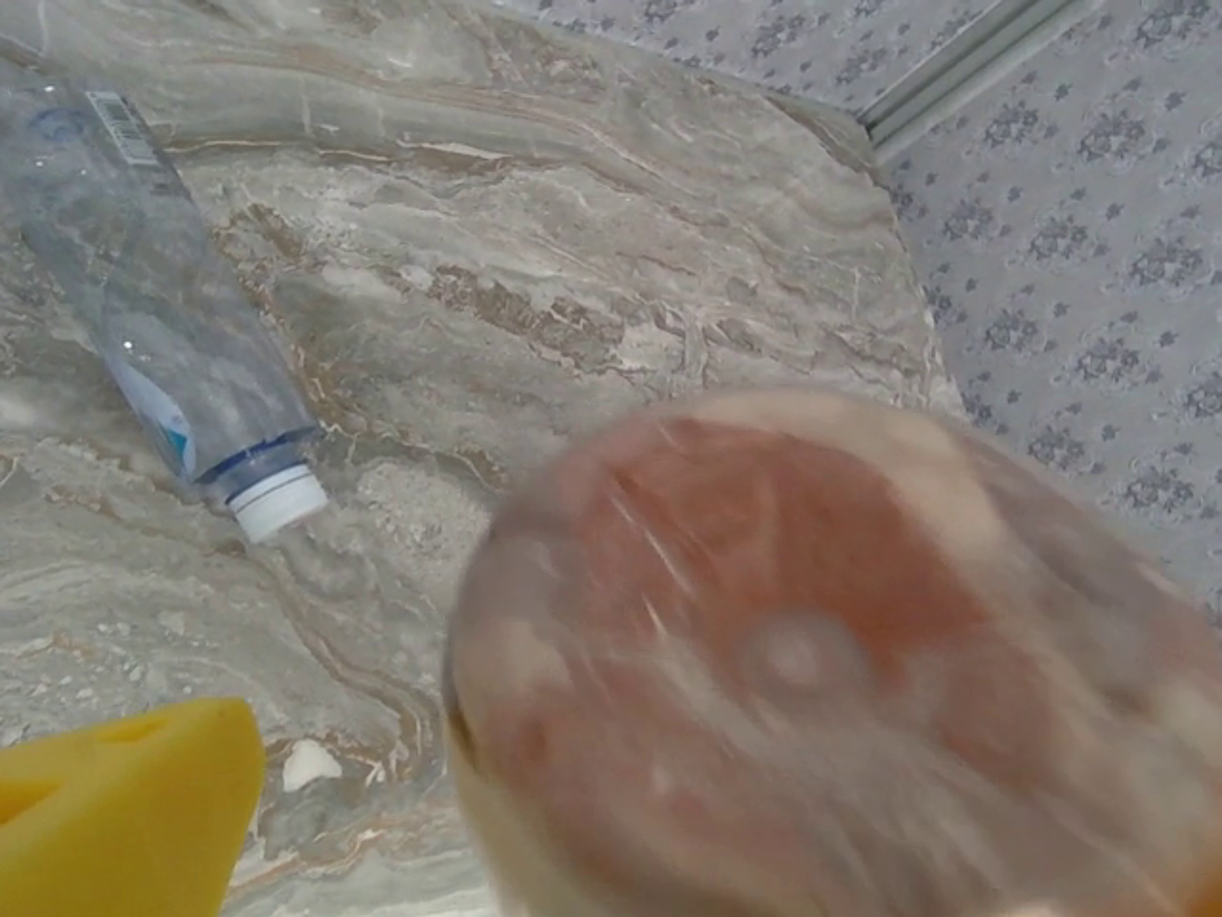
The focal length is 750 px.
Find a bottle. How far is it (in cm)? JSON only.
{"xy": [104, 209], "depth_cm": 29.3}
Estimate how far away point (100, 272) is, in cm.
29.6
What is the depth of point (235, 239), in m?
0.337
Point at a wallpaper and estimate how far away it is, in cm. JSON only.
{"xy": [1058, 205], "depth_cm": 64.9}
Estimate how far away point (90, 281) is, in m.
0.295
